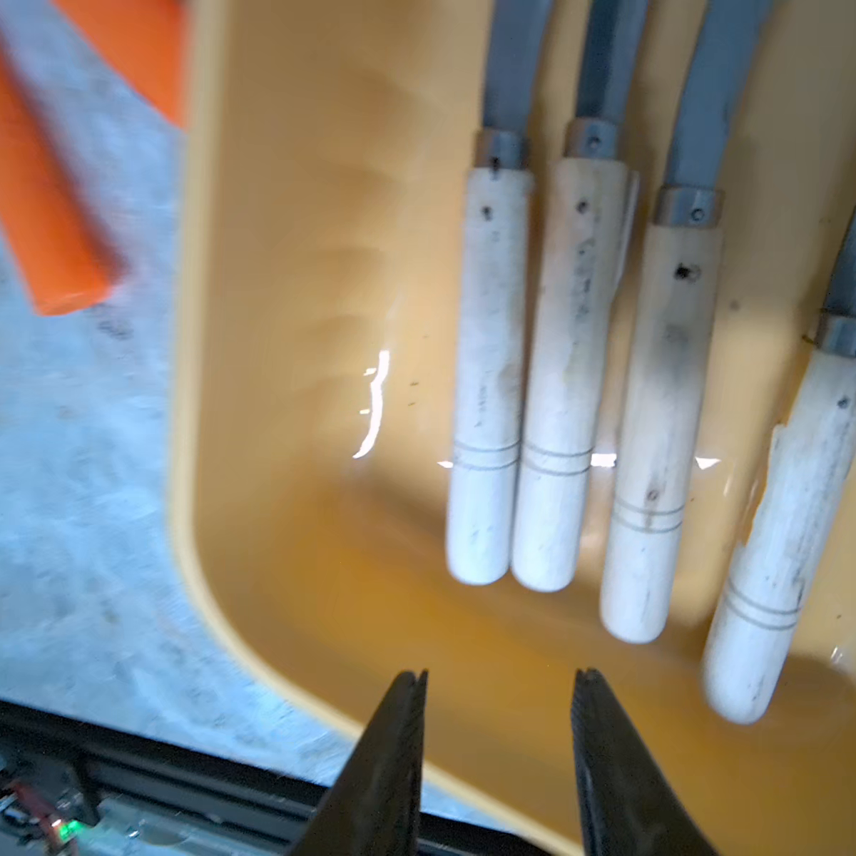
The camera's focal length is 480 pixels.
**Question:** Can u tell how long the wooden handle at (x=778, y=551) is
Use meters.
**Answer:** ~0.125 meters

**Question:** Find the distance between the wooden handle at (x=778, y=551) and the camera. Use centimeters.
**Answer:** ~14.9 centimeters

